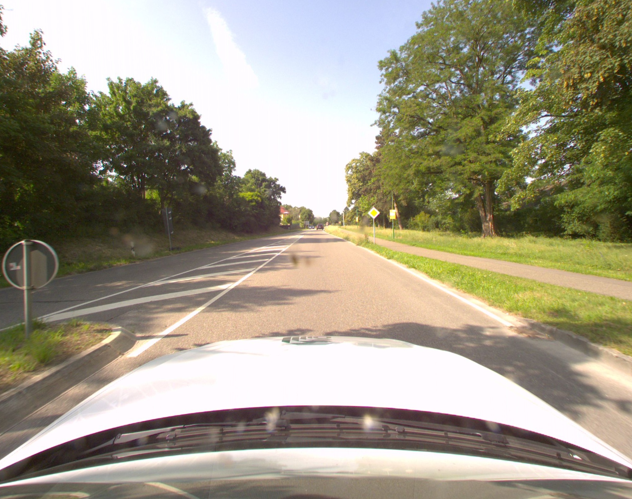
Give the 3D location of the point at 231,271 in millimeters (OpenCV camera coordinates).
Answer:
(-2876, 721, 10132)

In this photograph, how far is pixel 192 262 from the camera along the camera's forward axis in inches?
538

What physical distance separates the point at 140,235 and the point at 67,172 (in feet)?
31.2

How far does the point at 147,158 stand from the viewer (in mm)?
26001

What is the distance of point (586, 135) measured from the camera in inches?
459

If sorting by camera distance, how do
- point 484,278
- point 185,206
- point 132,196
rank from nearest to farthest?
point 484,278, point 132,196, point 185,206

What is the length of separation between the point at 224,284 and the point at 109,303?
2626mm

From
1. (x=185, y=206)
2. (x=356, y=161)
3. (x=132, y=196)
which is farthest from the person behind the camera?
(x=356, y=161)

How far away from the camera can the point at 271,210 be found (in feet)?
190

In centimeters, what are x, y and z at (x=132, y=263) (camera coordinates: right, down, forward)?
(-885, 67, 1418)

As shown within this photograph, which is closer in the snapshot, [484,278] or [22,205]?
[484,278]

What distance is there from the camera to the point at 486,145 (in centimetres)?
2348

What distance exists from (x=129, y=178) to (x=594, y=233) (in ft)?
113

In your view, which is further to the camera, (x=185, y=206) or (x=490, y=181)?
(x=185, y=206)

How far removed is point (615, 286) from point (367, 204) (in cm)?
5314

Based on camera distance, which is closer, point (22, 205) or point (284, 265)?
point (284, 265)

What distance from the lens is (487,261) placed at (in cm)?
1224

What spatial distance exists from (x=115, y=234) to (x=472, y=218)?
103 ft

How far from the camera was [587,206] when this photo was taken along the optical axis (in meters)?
19.5

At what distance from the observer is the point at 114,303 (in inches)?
237

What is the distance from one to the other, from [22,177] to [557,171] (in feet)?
71.1

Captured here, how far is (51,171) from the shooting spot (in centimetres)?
1405

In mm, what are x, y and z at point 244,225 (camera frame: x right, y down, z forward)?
(-10845, -3622, 44806)
